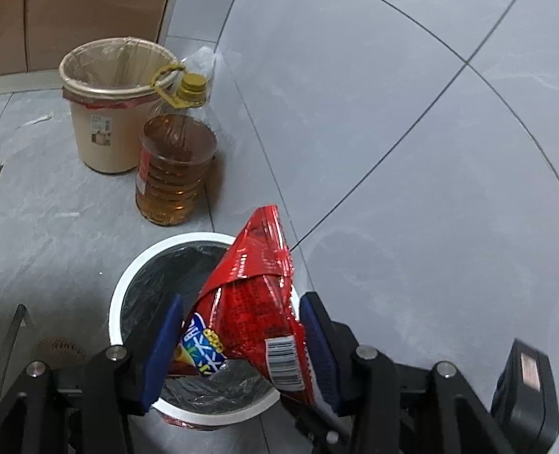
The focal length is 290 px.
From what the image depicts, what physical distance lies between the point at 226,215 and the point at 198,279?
0.691 ft

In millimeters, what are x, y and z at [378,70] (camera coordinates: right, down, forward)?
(105, -156, 244)

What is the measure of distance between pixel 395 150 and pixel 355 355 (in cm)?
21.5

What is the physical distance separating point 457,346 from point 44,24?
1.11 metres

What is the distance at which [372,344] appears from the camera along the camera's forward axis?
0.27 metres

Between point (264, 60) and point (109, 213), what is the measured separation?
479mm

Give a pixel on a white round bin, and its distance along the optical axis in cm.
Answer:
(135, 264), 30.7 cm

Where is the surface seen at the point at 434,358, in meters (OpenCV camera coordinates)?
(0.142, 0.116, 0.207)

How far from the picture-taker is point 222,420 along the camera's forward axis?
258 mm

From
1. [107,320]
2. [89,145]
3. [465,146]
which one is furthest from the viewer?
[89,145]

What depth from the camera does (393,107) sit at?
238 millimetres

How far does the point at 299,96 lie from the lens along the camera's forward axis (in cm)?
36.4

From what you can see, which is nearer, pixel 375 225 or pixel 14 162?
pixel 375 225

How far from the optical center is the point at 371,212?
276 millimetres

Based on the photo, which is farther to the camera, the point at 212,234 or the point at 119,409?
the point at 212,234

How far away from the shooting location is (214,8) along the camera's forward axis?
0.54m

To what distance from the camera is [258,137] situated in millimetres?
476

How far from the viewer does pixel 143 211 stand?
1.966 feet
